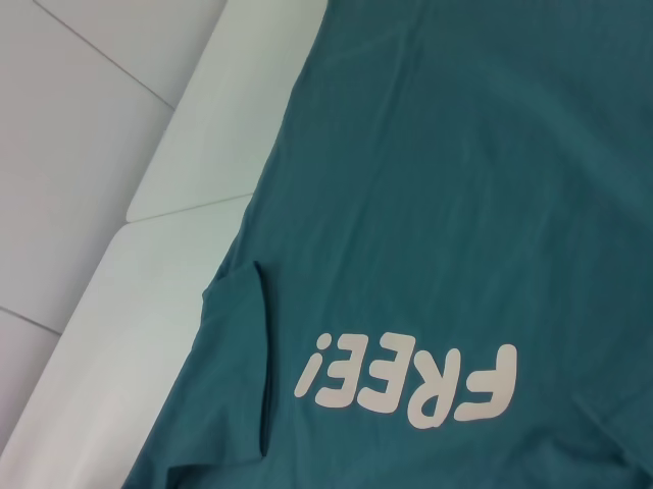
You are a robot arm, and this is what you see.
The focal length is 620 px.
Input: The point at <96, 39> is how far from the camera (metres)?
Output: 0.923 metres
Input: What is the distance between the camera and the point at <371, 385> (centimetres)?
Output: 41.9 centimetres
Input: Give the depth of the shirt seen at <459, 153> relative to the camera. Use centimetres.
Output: 47.4 centimetres
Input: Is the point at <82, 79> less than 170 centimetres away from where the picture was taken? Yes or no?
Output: Yes
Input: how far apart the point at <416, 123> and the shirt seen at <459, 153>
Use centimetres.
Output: 6.9 centimetres
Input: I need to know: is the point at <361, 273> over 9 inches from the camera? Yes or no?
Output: Yes
